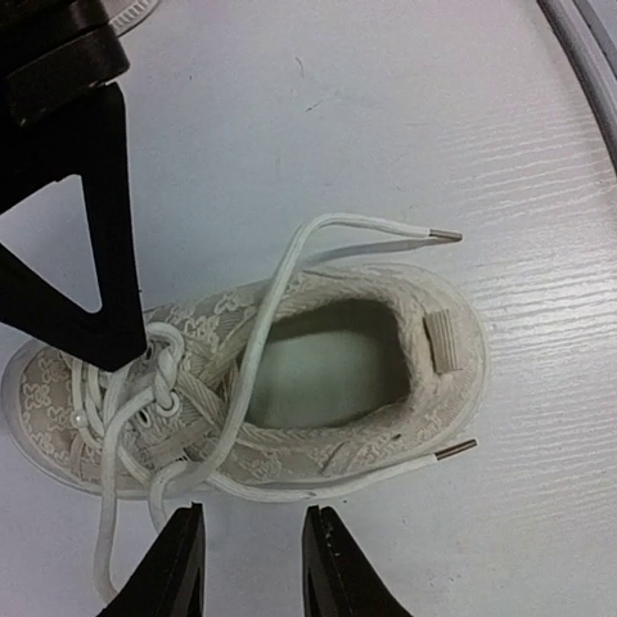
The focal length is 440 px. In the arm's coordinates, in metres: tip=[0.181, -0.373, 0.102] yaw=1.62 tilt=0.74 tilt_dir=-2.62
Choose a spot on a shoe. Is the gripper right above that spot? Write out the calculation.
Shoe: at (351, 397)
Going straight down, the gripper lands at: (313, 484)
Error right in the image ~ 0.009 m
Error up in the image ~ 0.028 m
Image right, in the arm's axes = (cos(yaw), sin(yaw)) = (cos(1.62), sin(1.62)) = (-0.049, 0.999)
Image up, in the arm's axes = (-sin(yaw), cos(yaw)) = (-0.999, -0.049)
Move = error right * image right + error up * image up = 0.009 * (-0.049, 0.999) + 0.028 * (-0.999, -0.049) = (-0.028, 0.008) m
Target = tip + move = (0.181, -0.373) + (-0.028, 0.008) = (0.153, -0.365) m
Length of the move = sqrt((-0.028)**2 + 0.008**2) = 0.029 m
Lined up (within 0.02 m)? 0.029 >= 0.02, so no
